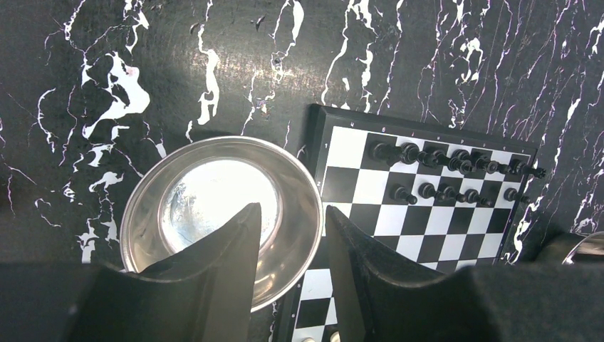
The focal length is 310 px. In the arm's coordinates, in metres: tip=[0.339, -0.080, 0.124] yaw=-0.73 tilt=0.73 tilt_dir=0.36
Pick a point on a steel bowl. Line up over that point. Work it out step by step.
Steel bowl: at (227, 172)
Going straight down, the gripper lands at: (244, 166)
Offset right in the image ≈ -0.012 m
Offset up in the image ≈ -0.004 m
Image right, in the arm's axes = (cos(yaw), sin(yaw)) = (cos(-0.73), sin(-0.73)) = (0.745, -0.667)
Image up, in the arm's axes = (-sin(yaw), cos(yaw)) = (0.667, 0.745)
Move = offset right × image right + offset up × image up = -0.012 × (0.745, -0.667) + (-0.004) × (0.667, 0.745) = (-0.012, 0.005) m
Goal = tip + move = (0.339, -0.080) + (-0.012, 0.005) = (0.327, -0.075) m
Length of the move = √((-0.012)² + 0.005²) = 0.013 m
Lined up already (within 0.02 m)? 0.013 < 0.02, so yes
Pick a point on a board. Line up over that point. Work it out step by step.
Board: at (447, 233)
Going straight down, the gripper lands at: (244, 166)
Offset right in the image ≈ 0.215 m
Offset up in the image ≈ -0.088 m
Image right, in the arm's axes = (cos(yaw), sin(yaw)) = (cos(-0.73), sin(-0.73)) = (0.745, -0.667)
Image up, in the arm's axes = (-sin(yaw), cos(yaw)) = (0.667, 0.745)
Move = offset right × image right + offset up × image up = 0.215 × (0.745, -0.667) + (-0.088) × (0.667, 0.745) = (0.101, -0.209) m
Goal = tip + move = (0.339, -0.080) + (0.101, -0.209) = (0.440, -0.289) m
Length of the move = √(0.101² + (-0.209)²) = 0.232 m
Lined up already (within 0.02 m)? 0.232 ≥ 0.02, so no
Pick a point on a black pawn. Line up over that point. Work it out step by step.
Black pawn: at (401, 195)
Going straight down, the gripper lands at: (244, 166)
Offset right in the image ≈ 0.144 m
Offset up in the image ≈ -0.036 m
Image right, in the arm's axes = (cos(yaw), sin(yaw)) = (cos(-0.73), sin(-0.73)) = (0.745, -0.667)
Image up, in the arm's axes = (-sin(yaw), cos(yaw)) = (0.667, 0.745)
Move = offset right × image right + offset up × image up = 0.144 × (0.745, -0.667) + (-0.036) × (0.667, 0.745) = (0.083, -0.123) m
Goal = tip + move = (0.339, -0.080) + (0.083, -0.123) = (0.422, -0.203) m
Length of the move = √(0.083² + (-0.123)²) = 0.148 m
Lined up already (within 0.02 m)? 0.148 ≥ 0.02, so no
